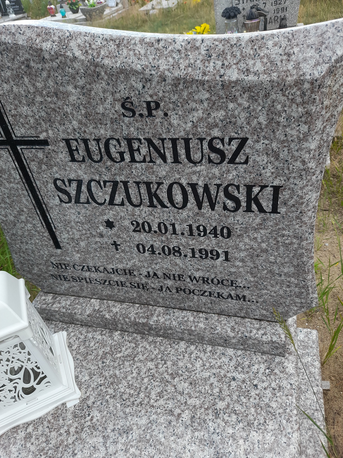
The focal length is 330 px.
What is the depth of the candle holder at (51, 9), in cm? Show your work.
Opposite edges: (50, 1), (52, 17)
Real size ≈ 23.8 cm
Size in pixels = √((52 - 50)² + (17 - 1)²) = 16 px
Depth = focal length × real size / size in pixels = 330 × 23.8 / 16 = 490.9 cm
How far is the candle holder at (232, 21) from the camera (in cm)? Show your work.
Opposite edges: (232, 6), (227, 33)
Real size ≈ 21.3 cm
Size in pixels = √((232 - 227)² + (33 - 6)²) = 27 px
Depth = focal length × real size / size in pixels = 330 × 21.3 / 27 = 260.3 cm
